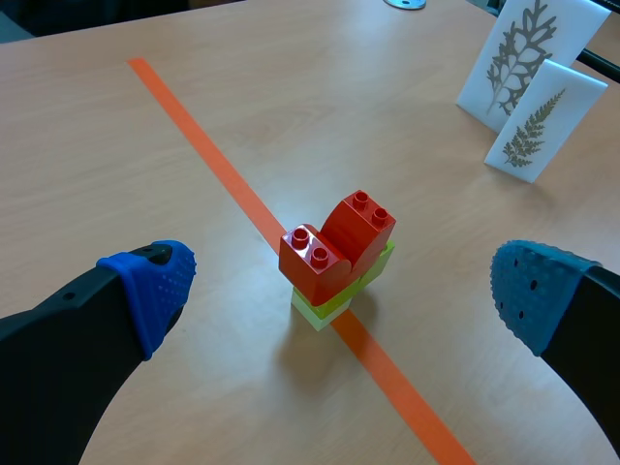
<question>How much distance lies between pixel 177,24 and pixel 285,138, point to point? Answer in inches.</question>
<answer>Approximately 10.7 inches.</answer>
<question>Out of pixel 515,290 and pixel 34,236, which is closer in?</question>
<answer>Pixel 515,290.</answer>
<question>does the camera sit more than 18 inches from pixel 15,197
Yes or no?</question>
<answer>No.</answer>
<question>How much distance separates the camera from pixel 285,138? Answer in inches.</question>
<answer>Approximately 15.7 inches.</answer>
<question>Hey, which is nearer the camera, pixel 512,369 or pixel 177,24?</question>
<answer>Pixel 512,369.</answer>
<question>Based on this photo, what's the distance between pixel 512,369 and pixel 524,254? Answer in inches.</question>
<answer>Approximately 8.6 inches.</answer>
